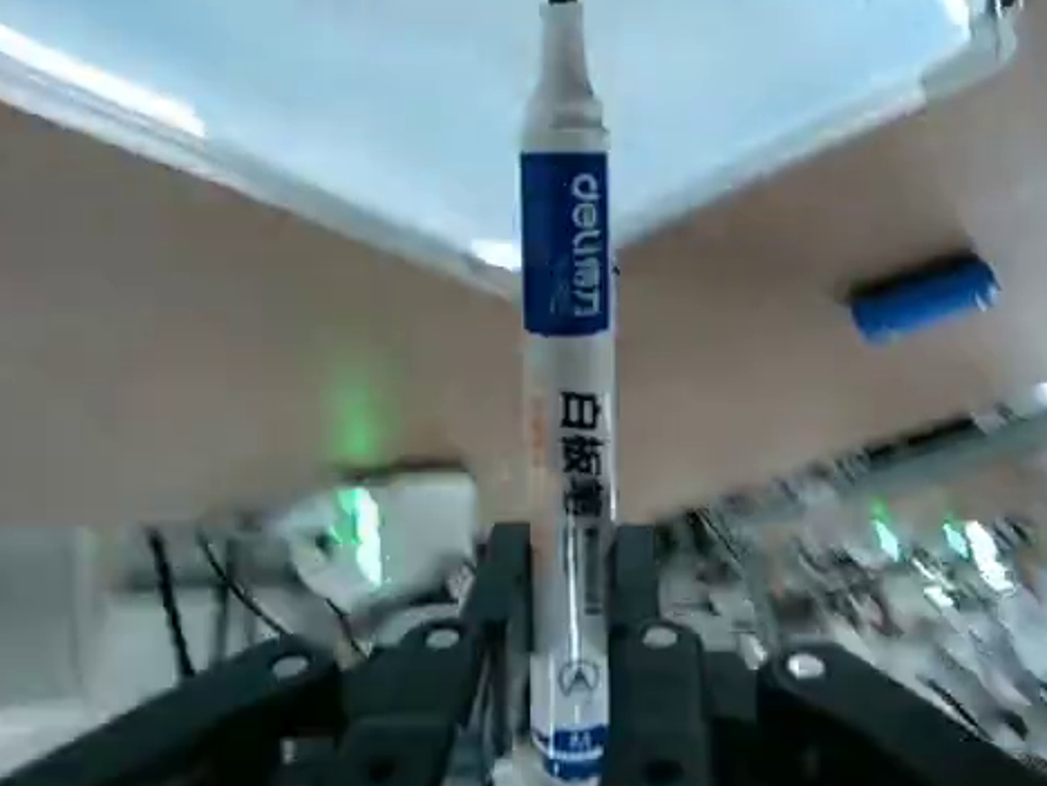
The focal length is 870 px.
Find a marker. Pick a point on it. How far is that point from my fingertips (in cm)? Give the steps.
Where the fingertips would meet: at (577, 569), depth ≈ 15.6 cm
Marker: at (567, 296), depth ≈ 12.9 cm
Forward = object depth − fingertip depth = 12.9 − 15.6 = -2.7 cm
Right of the fingertips ≈ 0.0 cm
Down from the fingertips ≈ -4.9 cm
Straight-line distance = √(forward² + right² + down²) = √((-2.7)² + 0.0² + (-4.9)²) = 5.6 cm
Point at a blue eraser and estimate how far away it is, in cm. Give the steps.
Location: (949, 287)
Edge pixels: (855, 320), (994, 276)
Span in the image = √((994 − 855)² + (320 − 276)²) = 146 px
Physical span ≈ 10.9 cm
Depth = focal length × physical span ÷ span in the image = 870 × 10.9 ÷ 146 = 65.0 cm
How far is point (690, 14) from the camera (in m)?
0.335
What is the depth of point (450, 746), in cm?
8.6
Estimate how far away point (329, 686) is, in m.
0.105
